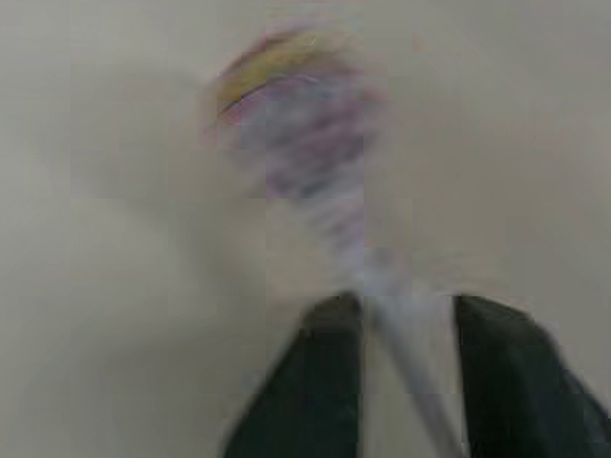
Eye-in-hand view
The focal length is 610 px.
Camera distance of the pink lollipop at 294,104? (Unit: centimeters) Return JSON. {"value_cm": 10.3}
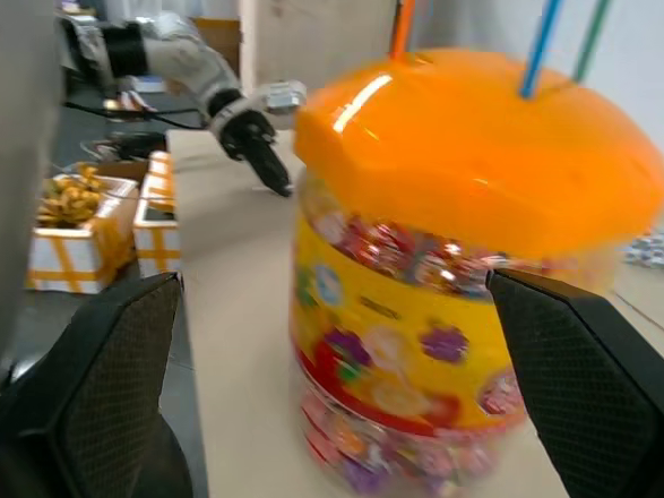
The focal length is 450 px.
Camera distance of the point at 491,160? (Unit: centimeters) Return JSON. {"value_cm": 12.9}
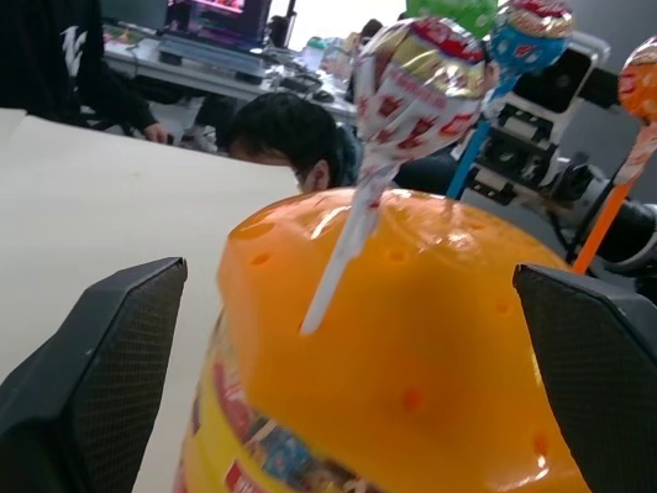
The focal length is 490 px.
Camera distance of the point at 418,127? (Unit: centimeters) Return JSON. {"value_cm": 10.6}
